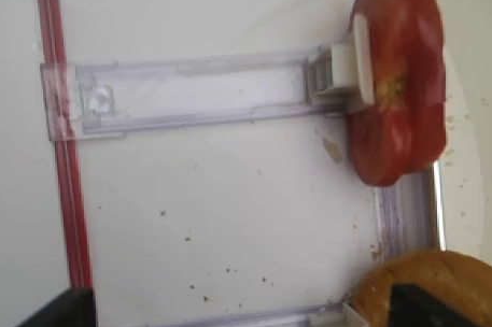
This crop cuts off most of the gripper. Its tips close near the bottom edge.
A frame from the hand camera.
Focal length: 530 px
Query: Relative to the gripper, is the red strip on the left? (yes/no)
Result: Yes.
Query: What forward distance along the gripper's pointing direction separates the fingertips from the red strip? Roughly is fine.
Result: 6in.
